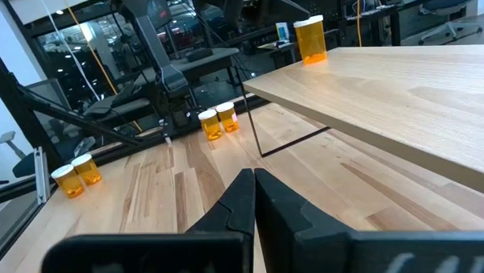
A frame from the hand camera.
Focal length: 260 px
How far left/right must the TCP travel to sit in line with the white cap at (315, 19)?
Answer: 12 centimetres to the right
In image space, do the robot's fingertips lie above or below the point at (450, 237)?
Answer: Above
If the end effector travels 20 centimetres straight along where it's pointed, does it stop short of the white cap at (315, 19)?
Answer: Yes
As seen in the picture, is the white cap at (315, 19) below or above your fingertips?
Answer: Above
